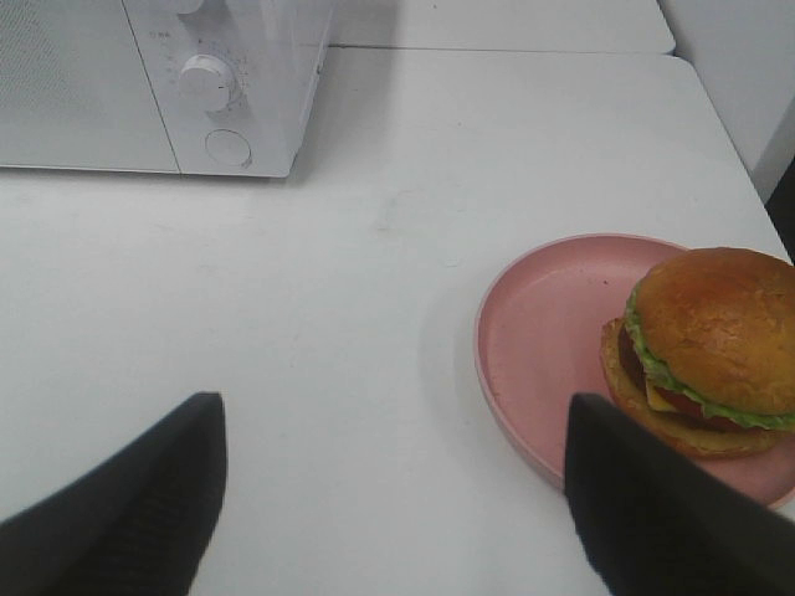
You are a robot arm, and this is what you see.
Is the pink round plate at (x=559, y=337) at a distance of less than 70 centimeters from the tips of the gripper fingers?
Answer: yes
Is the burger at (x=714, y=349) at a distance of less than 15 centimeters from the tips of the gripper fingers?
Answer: no
